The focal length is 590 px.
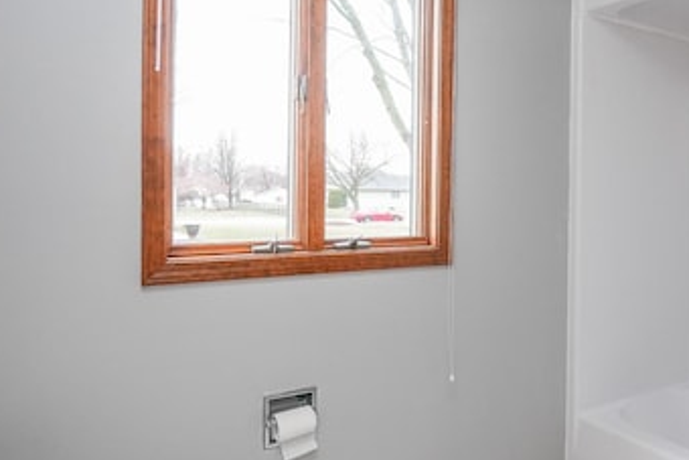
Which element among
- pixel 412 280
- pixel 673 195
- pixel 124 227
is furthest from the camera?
pixel 673 195

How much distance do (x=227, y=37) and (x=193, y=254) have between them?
637 mm

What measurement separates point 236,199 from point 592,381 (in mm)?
1544

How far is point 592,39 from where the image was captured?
7.09 feet

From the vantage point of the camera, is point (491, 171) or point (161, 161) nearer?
point (161, 161)

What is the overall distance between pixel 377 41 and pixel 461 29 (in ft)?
0.99

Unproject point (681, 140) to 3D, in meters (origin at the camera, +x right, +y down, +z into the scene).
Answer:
(1.52, -0.40, 2.42)

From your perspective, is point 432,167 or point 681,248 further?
point 681,248

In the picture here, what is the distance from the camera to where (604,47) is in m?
2.18

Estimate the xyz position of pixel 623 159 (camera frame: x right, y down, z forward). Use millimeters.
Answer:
(1144, -290, 2258)

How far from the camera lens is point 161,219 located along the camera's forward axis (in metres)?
1.72

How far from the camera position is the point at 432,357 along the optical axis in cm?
207

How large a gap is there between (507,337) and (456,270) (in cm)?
35

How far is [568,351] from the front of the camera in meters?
2.30

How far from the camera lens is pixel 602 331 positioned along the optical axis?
2.29m

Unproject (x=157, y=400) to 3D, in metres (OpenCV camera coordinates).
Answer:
(-0.48, 0.45, 1.74)

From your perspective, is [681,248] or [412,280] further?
[681,248]

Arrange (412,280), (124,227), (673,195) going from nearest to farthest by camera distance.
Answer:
(124,227), (412,280), (673,195)

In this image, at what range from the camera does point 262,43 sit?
6.05 ft

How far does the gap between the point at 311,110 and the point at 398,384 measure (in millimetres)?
948

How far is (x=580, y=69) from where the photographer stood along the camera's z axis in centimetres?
217

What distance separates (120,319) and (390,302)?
785mm

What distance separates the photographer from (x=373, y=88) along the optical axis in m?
1.99
